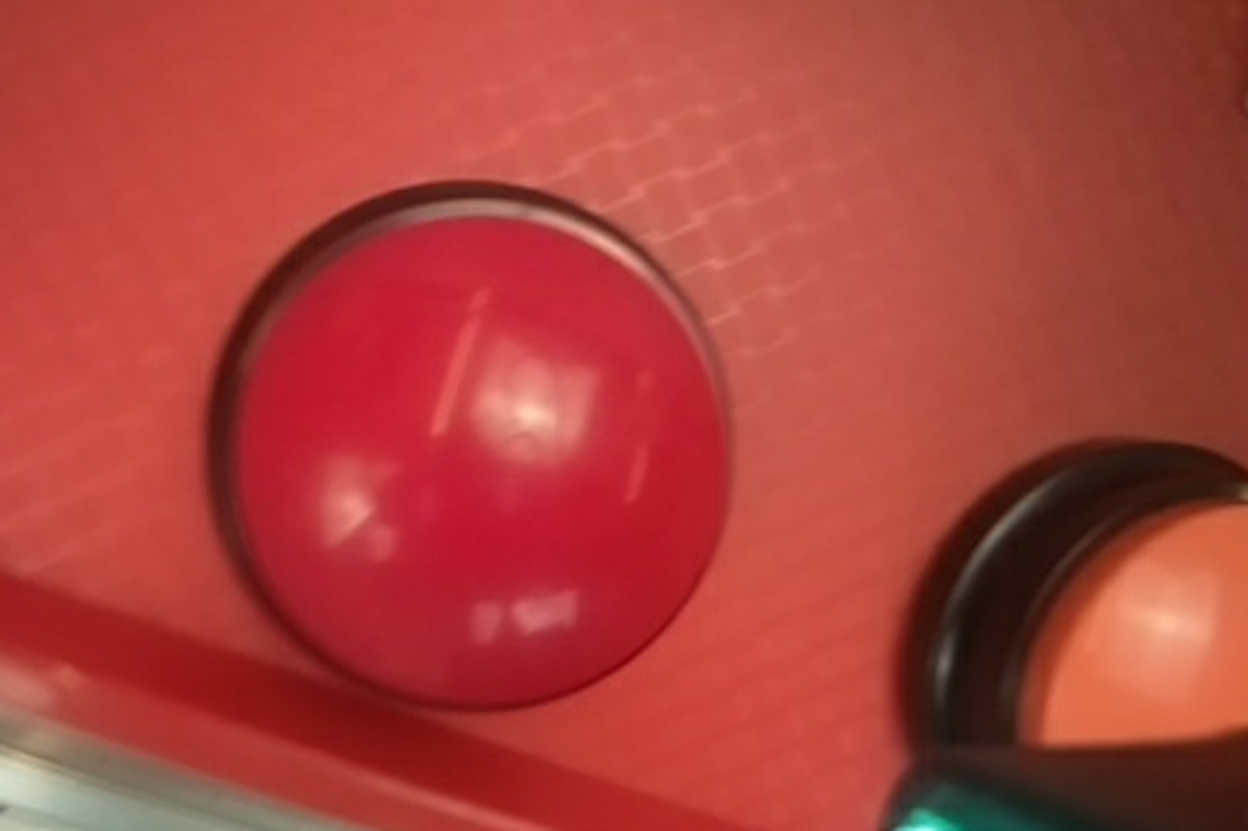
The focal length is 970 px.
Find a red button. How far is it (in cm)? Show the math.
Location: (473, 444)
Endpoints: (470, 188), (470, 709)
Apparent size = 709 − 188 = 521 px
Physical size ≈ 7.5 cm
Distance from the camera = focal length × physical size / apparent size = 970 × 7.5 / 521 = 14.0 cm
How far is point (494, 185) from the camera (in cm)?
14.8
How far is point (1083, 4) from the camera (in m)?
0.17
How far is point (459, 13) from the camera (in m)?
0.15
